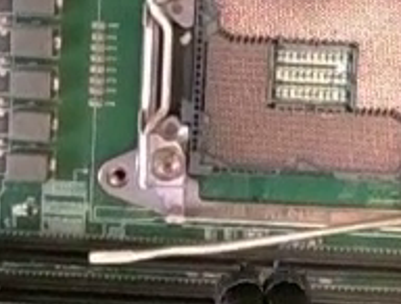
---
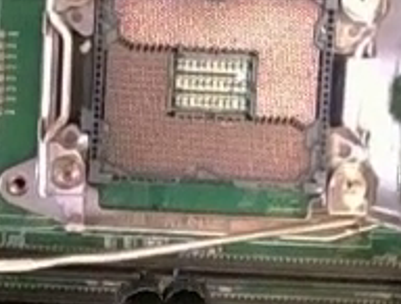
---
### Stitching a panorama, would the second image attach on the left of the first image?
no

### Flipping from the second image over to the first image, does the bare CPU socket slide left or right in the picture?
right

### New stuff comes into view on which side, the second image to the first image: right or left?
left

